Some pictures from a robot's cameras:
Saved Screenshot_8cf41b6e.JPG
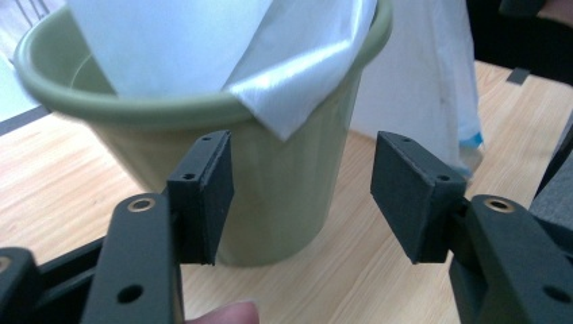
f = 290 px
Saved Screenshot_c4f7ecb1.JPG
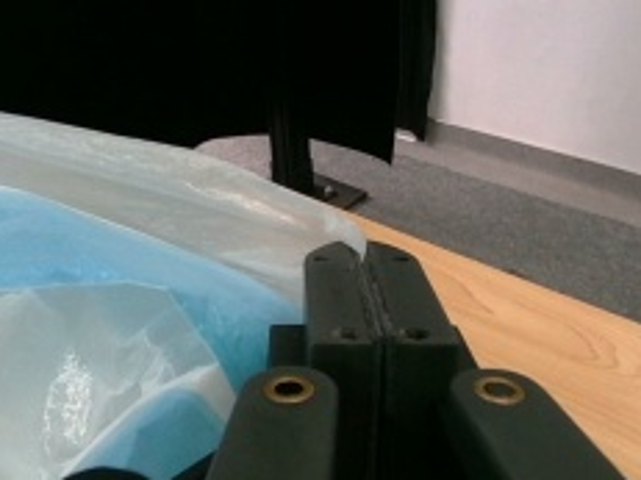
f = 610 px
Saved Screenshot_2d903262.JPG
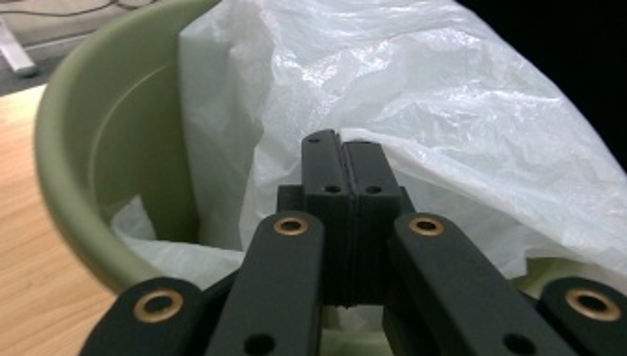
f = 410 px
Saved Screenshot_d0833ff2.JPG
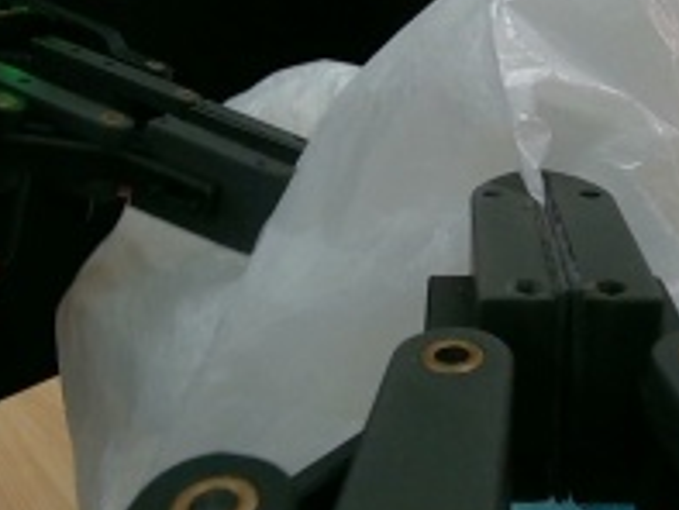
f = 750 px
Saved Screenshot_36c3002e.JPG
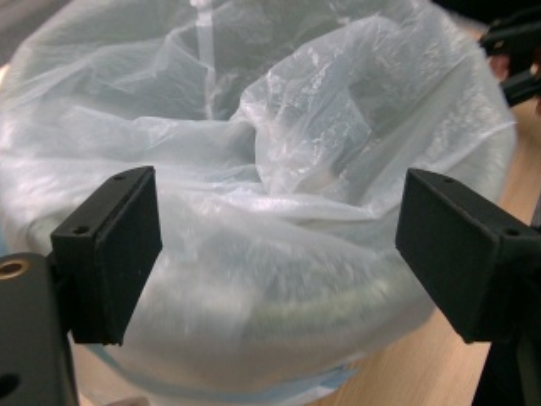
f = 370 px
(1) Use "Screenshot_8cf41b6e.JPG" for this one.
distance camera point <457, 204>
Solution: ~0.08 metres
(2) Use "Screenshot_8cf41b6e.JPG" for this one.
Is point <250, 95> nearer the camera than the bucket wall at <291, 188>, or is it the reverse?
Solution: point <250, 95>
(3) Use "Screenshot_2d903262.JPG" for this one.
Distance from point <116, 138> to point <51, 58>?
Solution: ~1.66 metres
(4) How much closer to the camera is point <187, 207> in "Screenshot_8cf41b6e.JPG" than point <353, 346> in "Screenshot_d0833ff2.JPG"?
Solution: 0.06 metres
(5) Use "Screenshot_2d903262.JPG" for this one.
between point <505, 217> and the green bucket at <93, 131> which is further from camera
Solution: the green bucket at <93, 131>
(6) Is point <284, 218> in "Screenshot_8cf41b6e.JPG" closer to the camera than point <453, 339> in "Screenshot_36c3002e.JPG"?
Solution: yes
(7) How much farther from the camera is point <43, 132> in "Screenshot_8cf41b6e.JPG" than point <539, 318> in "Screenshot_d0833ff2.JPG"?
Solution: 0.36 metres
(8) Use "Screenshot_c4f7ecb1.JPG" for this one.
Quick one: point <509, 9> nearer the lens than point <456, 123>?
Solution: yes
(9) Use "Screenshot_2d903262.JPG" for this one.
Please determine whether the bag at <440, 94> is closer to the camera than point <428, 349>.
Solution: no
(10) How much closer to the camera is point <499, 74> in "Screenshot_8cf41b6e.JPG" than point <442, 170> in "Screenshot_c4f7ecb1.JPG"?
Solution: 1.40 metres
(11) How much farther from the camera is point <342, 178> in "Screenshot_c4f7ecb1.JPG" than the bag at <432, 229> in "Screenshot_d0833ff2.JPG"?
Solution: 1.73 metres
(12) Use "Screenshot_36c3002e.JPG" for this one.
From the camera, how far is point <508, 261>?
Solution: ~0.07 metres
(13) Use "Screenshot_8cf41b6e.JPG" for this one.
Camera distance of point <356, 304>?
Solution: ~0.24 metres
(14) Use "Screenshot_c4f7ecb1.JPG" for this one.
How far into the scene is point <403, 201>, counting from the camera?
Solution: ~1.73 metres
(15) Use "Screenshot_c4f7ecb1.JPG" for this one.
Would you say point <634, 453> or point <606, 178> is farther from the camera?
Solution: point <606, 178>
